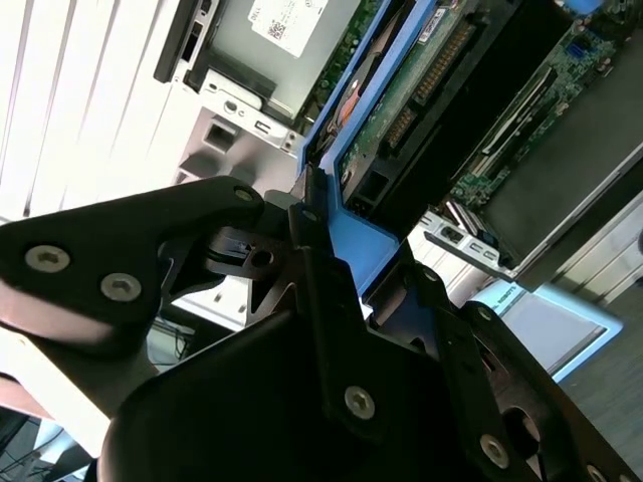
The spot at [419, 182] lies at roughly one hundred thirty-two millimetres from the camera.
The spot at [509, 257] lies at roughly three hundred sixty-nine millimetres from the camera.
In this image, the depth of the spot at [507, 201] is roughly four hundred thirty-seven millimetres.
The camera is separated from the spot at [90, 48] by four hundred twenty-five millimetres.
Measured from the camera, the spot at [409, 40] is one hundred thirty-eight millimetres away.
